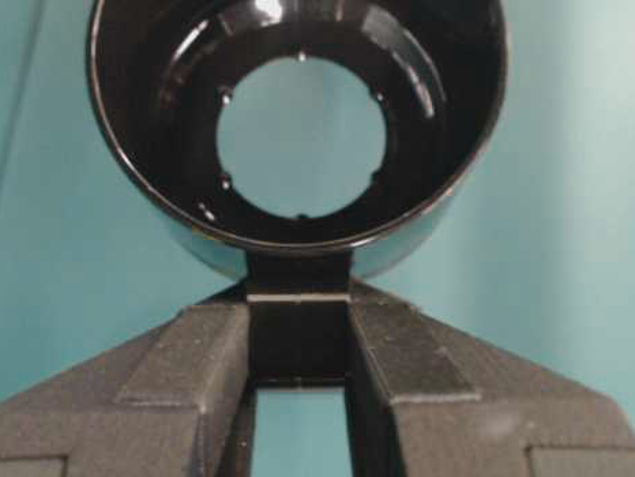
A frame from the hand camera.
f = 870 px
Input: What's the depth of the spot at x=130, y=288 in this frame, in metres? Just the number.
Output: 0.266
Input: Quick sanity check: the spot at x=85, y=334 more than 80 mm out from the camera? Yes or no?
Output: Yes.
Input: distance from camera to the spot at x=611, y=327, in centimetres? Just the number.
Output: 26.5
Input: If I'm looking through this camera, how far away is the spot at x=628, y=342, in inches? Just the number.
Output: 10.4
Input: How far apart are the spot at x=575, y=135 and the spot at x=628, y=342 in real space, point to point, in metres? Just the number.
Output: 0.072
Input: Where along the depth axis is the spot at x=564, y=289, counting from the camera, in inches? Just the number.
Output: 10.6
